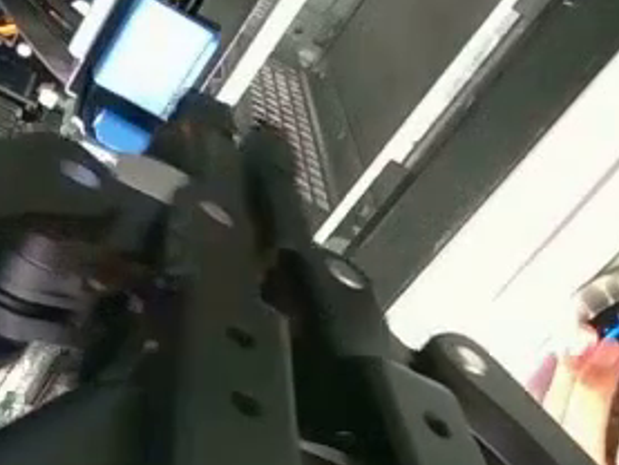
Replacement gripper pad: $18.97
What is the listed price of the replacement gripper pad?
$18.97
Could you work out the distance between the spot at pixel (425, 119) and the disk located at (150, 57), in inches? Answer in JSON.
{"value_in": 2.7}
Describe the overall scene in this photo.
Black mechanical gripper parts fill the foreground, seen at a tilted angle and slightly blurred. Behind them are dark surfaces, pale strips and a grid-like panel, with a bright rectangular area at the upper left. Part of a person's hand shows at the lower right.
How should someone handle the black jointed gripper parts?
Keep fingers clear of the joints.
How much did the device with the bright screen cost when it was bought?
I can't tell its price from the photo.
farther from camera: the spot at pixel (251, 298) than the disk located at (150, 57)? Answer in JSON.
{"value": false}
